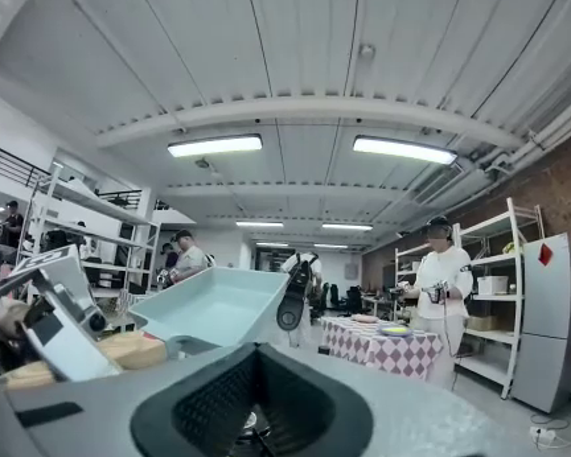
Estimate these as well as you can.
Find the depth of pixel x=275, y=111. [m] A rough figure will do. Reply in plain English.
Pixel x=275, y=111 sits 1.92 m from the camera.
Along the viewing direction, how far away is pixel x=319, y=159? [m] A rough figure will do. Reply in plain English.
The range from the camera to pixel x=319, y=159 is 3.03 m.
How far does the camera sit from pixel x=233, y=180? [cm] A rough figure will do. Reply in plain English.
The depth of pixel x=233, y=180 is 384 cm.
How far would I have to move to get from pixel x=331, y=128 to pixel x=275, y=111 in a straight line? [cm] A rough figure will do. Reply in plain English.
The segment joining pixel x=331, y=128 and pixel x=275, y=111 has a length of 79 cm.
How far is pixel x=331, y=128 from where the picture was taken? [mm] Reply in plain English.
From the viewpoint of this photo, pixel x=331, y=128 is 2367 mm away.
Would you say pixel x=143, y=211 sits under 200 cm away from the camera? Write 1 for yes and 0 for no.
0
